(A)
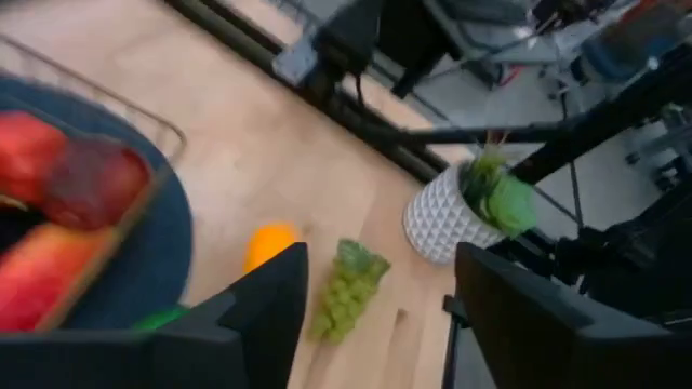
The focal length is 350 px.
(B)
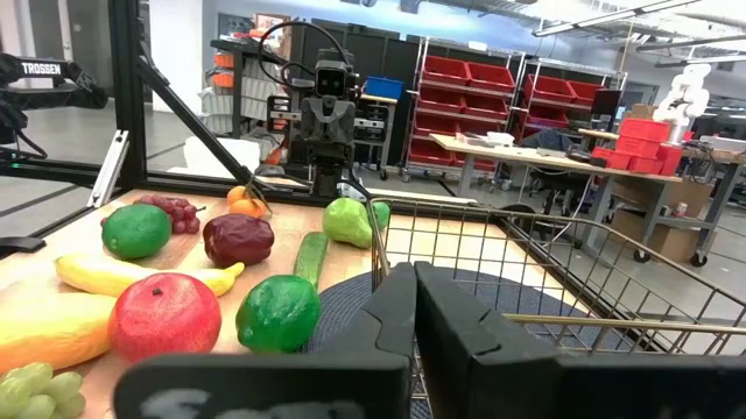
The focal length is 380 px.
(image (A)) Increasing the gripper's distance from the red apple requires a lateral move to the right.
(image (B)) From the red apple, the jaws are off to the right as seen in the photo.
